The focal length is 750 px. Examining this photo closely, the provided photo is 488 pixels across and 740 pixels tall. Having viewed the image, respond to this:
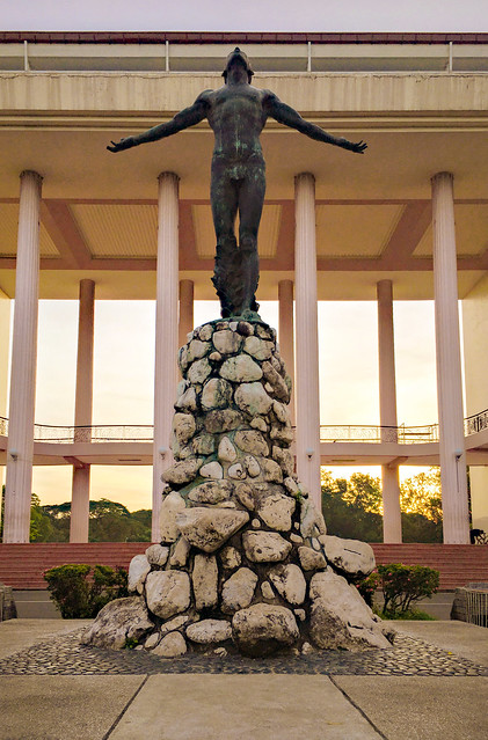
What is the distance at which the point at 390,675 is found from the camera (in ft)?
20.0

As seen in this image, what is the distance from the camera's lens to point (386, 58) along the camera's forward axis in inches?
984

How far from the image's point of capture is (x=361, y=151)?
9.20m

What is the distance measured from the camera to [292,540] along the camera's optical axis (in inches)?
308

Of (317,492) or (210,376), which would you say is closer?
(210,376)

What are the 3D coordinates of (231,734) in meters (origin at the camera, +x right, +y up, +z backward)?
(-0.07, -2.14, -4.39)

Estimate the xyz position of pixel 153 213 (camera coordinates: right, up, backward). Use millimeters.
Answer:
(-3622, 6270, -30047)

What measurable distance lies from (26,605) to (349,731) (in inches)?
478

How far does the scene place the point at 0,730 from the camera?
448 cm

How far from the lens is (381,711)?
489cm

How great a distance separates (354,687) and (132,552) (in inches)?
652

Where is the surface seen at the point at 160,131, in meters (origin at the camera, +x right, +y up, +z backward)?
(-1.04, 2.96, -9.30)

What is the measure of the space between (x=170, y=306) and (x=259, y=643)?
1951 cm

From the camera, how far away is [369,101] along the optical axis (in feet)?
77.8

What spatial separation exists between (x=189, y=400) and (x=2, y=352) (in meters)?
35.1

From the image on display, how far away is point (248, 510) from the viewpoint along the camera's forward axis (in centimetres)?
776

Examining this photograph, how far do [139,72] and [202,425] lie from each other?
18762mm

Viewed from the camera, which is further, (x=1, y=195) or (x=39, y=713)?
(x=1, y=195)

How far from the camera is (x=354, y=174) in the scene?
2630cm

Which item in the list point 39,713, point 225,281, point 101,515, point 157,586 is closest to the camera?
point 39,713

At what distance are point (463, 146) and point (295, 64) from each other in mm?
6219

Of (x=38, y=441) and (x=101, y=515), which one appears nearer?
(x=38, y=441)

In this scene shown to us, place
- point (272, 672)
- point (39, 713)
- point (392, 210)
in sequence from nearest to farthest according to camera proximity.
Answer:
point (39, 713)
point (272, 672)
point (392, 210)
